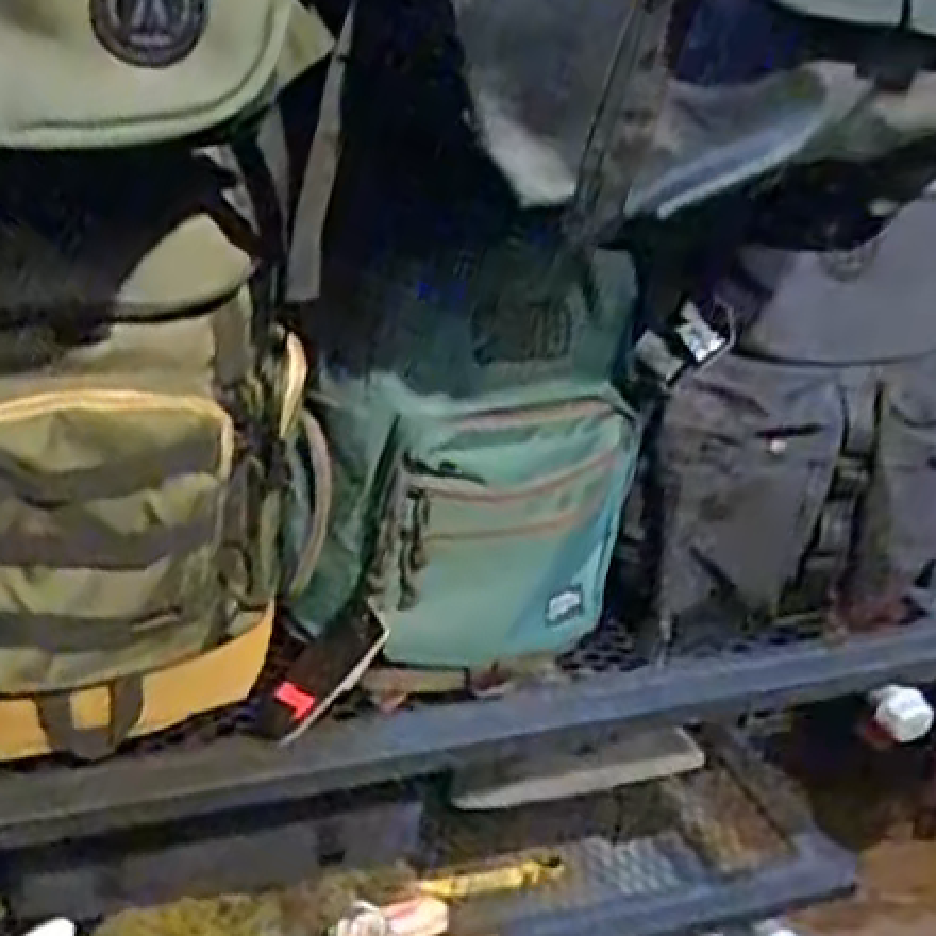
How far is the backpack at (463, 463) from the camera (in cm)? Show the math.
Endpoints: (451, 221), (451, 669)
True size ≈ 34.6 cm
Size in the image = 669 − 221 = 448 px
Focal length ≈ 1310 px
Distance from the camera = focal length × true size / size in the image = 1310 × 34.6 / 448 = 101.2 cm
